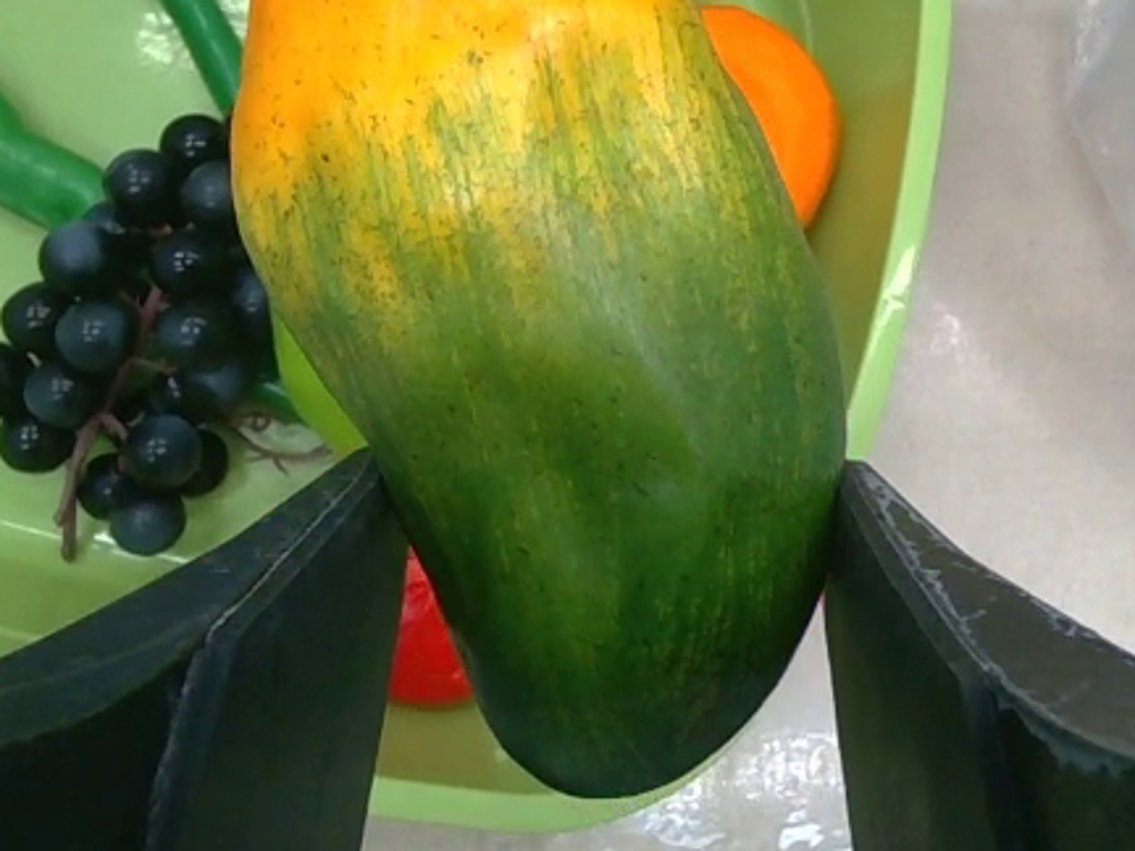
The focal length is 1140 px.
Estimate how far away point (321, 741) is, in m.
0.105
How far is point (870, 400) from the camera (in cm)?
26.9
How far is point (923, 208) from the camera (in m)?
0.277
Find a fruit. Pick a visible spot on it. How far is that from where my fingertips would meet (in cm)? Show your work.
Where the fingertips would meet: at (617, 477), depth ≈ 14.8 cm
Fruit: at (524, 237), depth ≈ 11.5 cm
Forward = object depth − fingertip depth = 11.5 − 14.8 = -3.3 cm
Right of the fingertips ≈ -0.8 cm
Down from the fingertips ≈ -3.0 cm
Distance = √(forward² + right² + down²) = √((-3.3)² + (-0.8)² + (-3.0)²) = 4.5 cm
